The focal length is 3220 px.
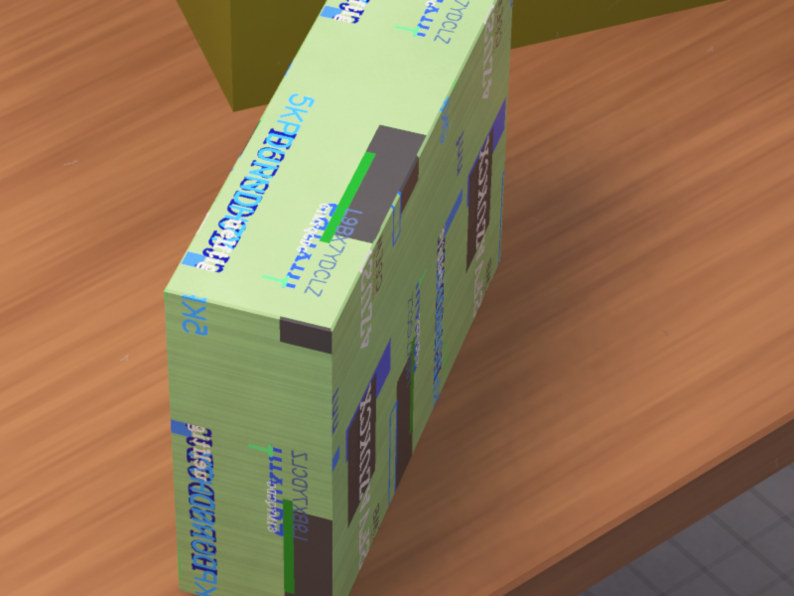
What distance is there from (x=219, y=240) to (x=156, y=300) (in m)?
0.197

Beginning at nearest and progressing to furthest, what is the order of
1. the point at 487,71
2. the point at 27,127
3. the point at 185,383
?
the point at 185,383 → the point at 487,71 → the point at 27,127

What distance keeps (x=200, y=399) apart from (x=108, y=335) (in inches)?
6.83

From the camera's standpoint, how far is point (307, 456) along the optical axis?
3.531 feet

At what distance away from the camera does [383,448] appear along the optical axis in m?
1.146

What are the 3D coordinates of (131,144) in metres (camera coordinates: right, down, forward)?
(-0.109, -0.063, 1.322)

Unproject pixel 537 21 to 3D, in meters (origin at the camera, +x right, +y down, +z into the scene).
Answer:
(0.059, -0.117, 1.364)

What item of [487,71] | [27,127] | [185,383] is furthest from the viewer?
[27,127]

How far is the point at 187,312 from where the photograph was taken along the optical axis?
1.048m

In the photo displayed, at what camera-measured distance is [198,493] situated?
43.58 inches

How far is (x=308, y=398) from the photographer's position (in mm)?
1057

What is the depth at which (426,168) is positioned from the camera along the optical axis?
110.9cm

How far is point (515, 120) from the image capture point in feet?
4.382

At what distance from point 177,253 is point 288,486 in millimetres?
208

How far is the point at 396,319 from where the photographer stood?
111.8 centimetres

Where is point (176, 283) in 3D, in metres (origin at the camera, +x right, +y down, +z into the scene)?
(-0.072, -0.005, 1.047)

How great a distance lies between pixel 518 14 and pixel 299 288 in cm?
34.3

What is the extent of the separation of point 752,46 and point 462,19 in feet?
0.852

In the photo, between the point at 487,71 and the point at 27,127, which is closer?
the point at 487,71

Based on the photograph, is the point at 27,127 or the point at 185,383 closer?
the point at 185,383

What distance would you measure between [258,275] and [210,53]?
318mm

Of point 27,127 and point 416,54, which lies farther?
point 27,127

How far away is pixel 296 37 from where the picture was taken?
1322 mm
